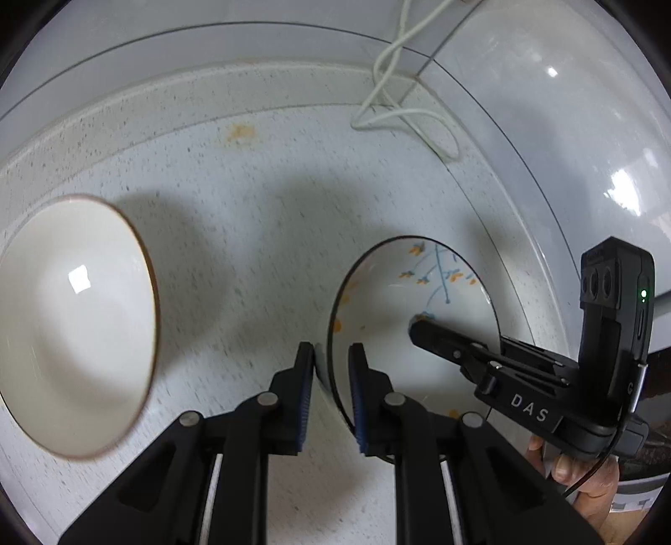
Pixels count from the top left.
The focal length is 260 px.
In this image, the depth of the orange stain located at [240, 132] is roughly 18.7 cm.
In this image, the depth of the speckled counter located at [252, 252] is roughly 16.4 cm.
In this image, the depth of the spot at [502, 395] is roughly 11.0 cm.
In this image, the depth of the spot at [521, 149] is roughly 23.3 cm.
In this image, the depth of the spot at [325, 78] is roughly 21.0 cm.
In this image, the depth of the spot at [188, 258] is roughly 14.6 cm.
